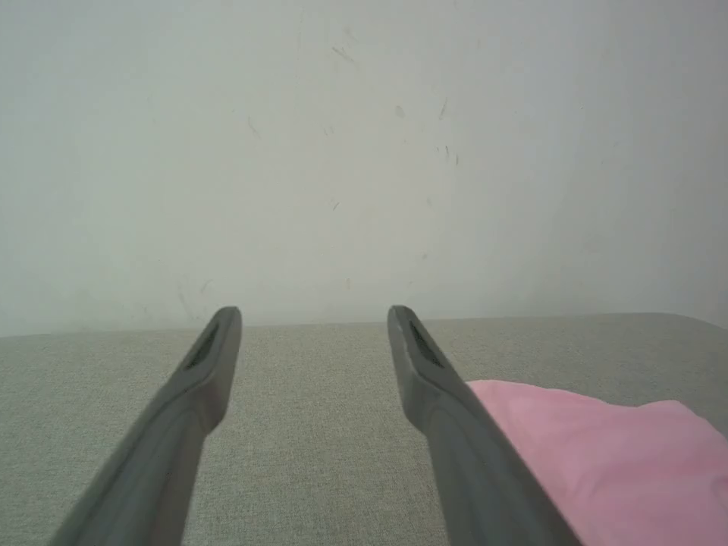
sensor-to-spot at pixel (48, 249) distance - 49 cm
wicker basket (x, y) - can't see any wicker basket
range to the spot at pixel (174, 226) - 52 cm
